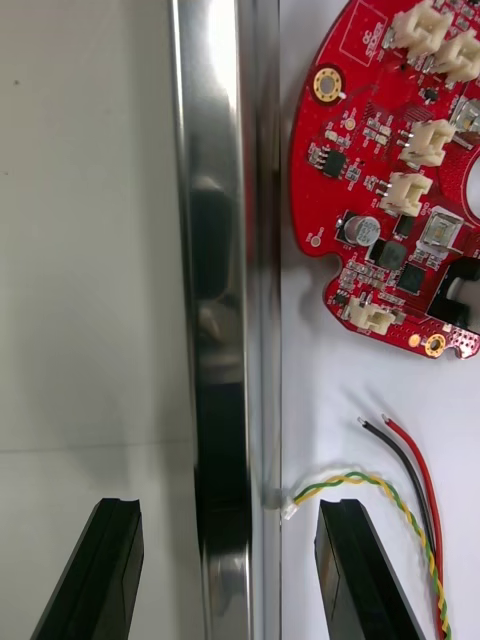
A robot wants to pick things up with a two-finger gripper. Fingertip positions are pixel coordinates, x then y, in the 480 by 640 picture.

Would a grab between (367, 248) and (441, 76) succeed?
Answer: No

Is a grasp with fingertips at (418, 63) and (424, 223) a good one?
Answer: No

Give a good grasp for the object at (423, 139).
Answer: [[358, 142], [458, 196]]

